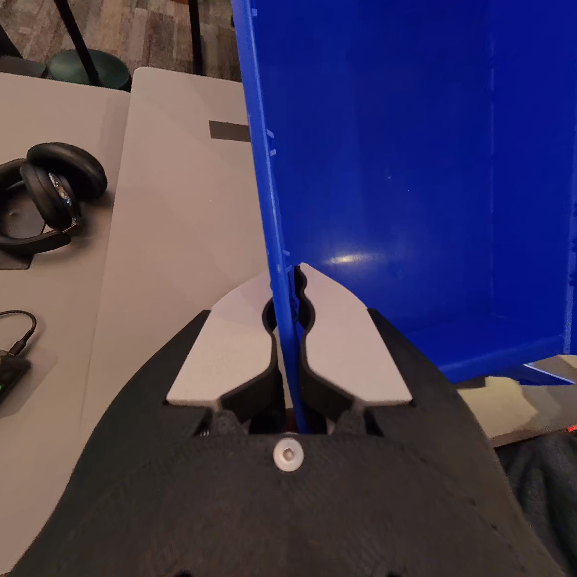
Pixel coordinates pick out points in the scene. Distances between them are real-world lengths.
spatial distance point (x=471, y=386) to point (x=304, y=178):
417 mm
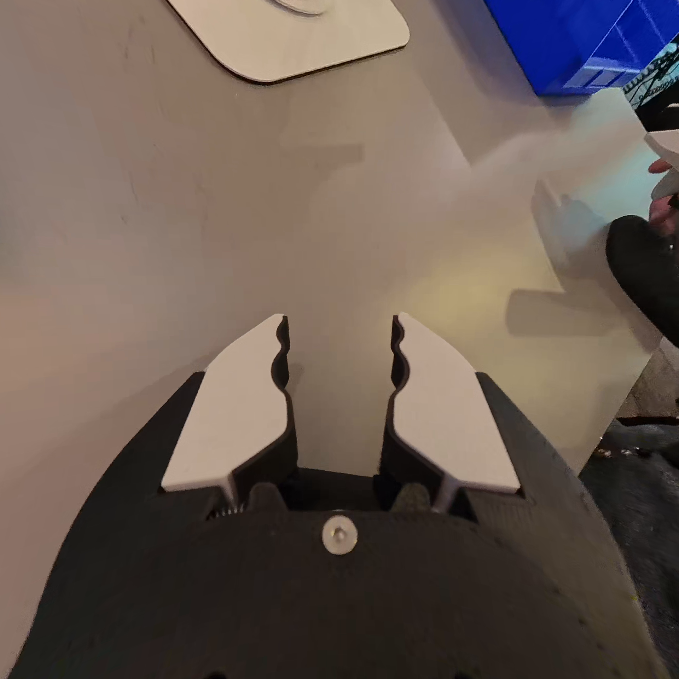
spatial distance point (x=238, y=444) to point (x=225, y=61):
254 mm
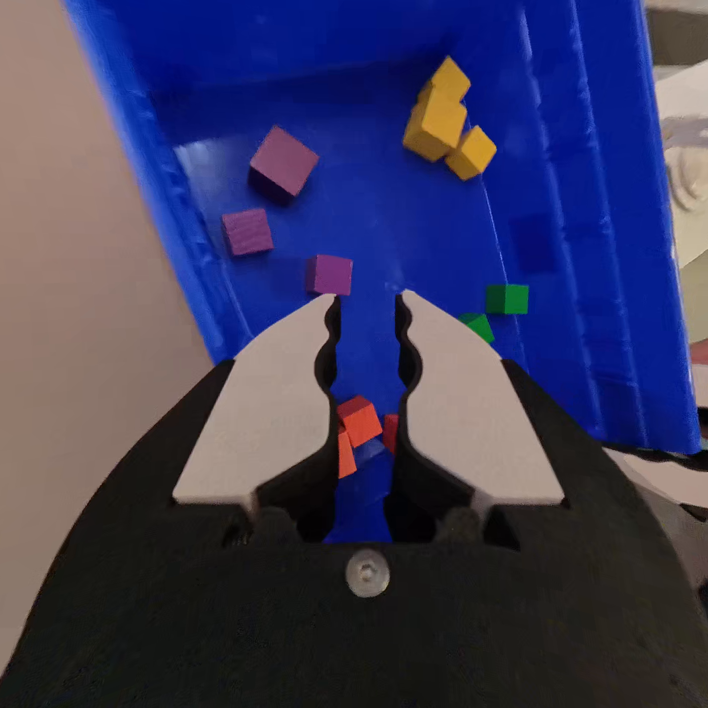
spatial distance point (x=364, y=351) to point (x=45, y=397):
161 mm
